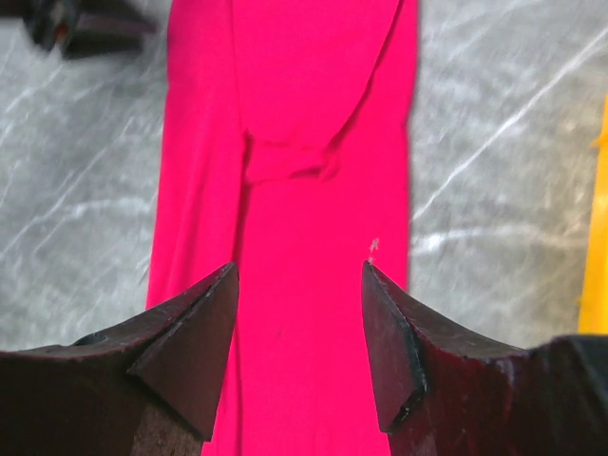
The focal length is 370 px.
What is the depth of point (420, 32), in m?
0.34
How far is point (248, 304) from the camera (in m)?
0.36
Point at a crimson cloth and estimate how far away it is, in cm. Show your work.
Pixel: (283, 163)
Edges: (157, 220), (407, 232)
Apparent size = √((407 - 157)² + (232 - 220)²) = 250 px
Real size ≈ 25.1 cm
Distance = focal length · real size / apparent size = 370 · 25.1 / 250 = 37.1 cm
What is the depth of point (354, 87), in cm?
34.1
